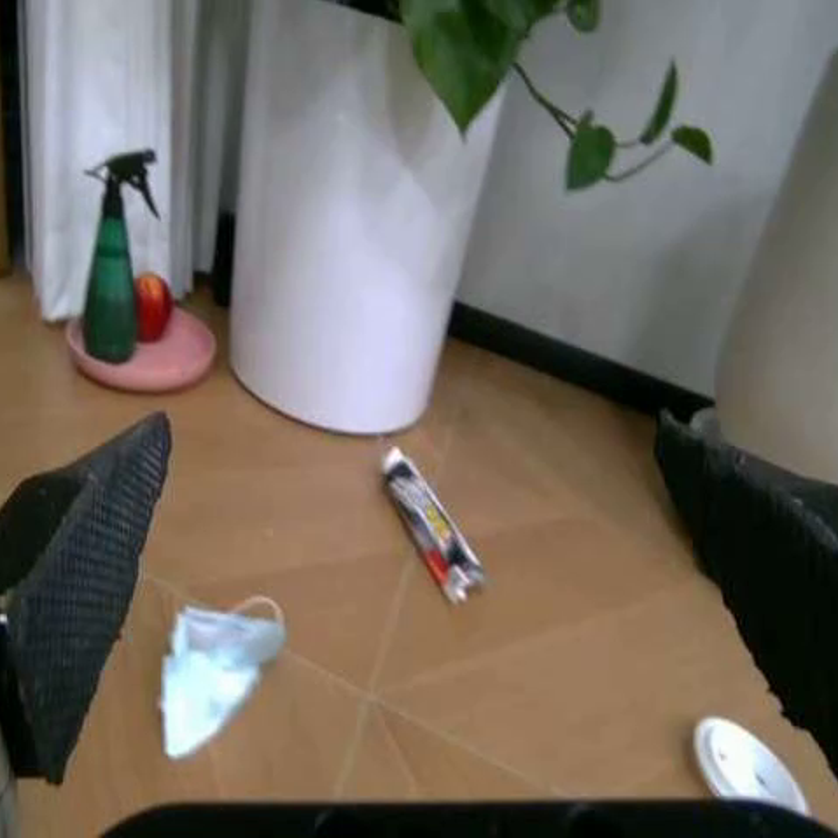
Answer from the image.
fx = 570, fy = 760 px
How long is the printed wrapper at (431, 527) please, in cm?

19.4

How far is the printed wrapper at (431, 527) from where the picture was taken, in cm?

67.1

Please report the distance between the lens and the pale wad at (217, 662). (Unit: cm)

47.5

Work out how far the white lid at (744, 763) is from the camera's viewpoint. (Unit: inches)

20.9

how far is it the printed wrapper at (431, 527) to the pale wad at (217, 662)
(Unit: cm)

29.0

